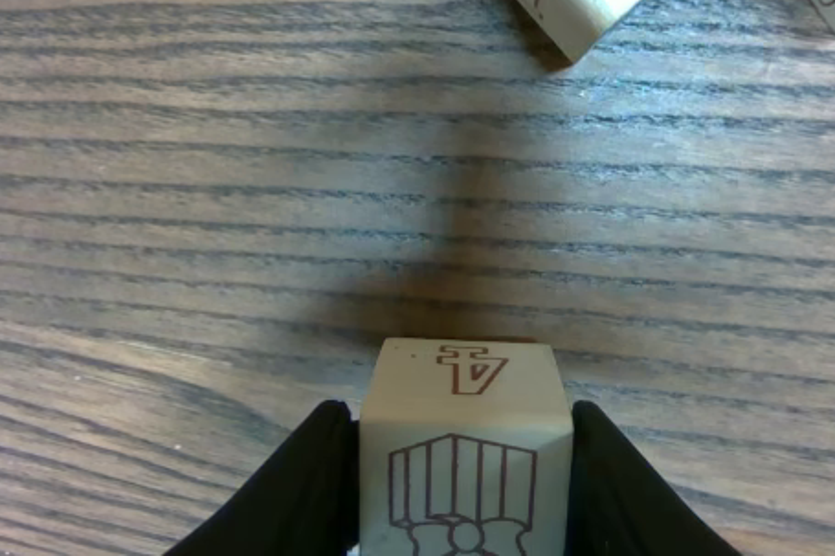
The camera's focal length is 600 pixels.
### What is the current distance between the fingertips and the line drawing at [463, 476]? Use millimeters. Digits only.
10

